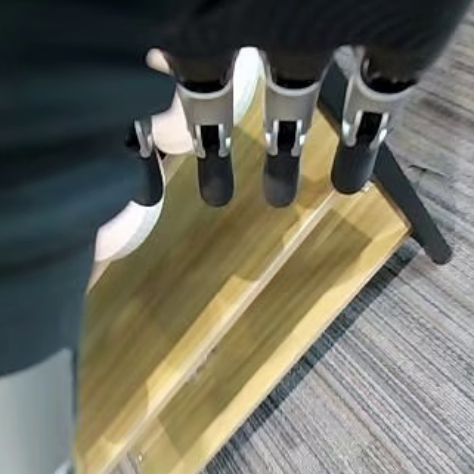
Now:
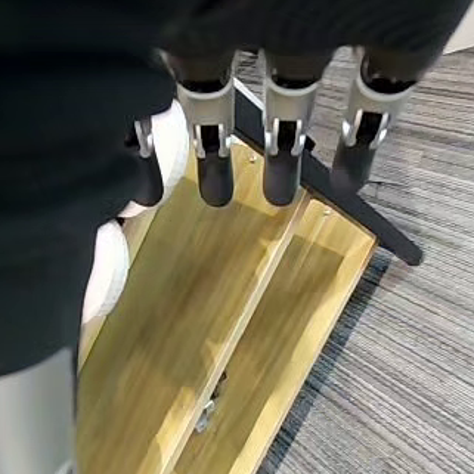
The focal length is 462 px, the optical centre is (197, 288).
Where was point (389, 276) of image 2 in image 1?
[410, 269]
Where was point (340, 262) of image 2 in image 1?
[366, 244]
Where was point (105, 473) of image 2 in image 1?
[89, 405]
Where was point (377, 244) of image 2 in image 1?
[409, 233]
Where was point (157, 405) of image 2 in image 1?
[153, 351]
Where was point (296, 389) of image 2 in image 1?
[289, 363]
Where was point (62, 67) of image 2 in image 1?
on the gripper
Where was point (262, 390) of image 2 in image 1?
[257, 357]
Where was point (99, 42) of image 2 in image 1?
on the gripper
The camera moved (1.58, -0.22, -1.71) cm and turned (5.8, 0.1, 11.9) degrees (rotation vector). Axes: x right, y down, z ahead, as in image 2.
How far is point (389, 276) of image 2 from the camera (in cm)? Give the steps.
Same point in image 1: (410, 269)
Lens distortion: small
Corrected for the turn = (410, 269) rotated by (-5.8, -0.1, -11.9) degrees = (405, 272)
Disparity in x = 405 − 389 = 16 px
Pixels from centre = 405 − 197 = 208 px
Depth = (focal length × move right − pixels from centre × move ahead) / disparity = (462 × 1.58 − 208 × (-1.71)) / 16 = (729.96 − (-355.68)) / 16 = 1085.64 / 16 = 67.9 cm
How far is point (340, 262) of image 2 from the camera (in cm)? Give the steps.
Same point in image 1: (366, 244)
Lens distortion: small
Corrected for the turn = (366, 244) rotated by (-5.8, -0.1, -11.9) degrees = (356, 257)
Disparity in x = 356 − 340 = 16 px
Pixels from centre = 356 − 197 = 159 px
Depth = (focal length × move right − pixels from centre × move ahead) / disparity = (462 × 1.58 − 159 × (-1.71)) / 16 = (729.96 − (-271.89)) / 16 = 1001.85 / 16 = 62.6 cm
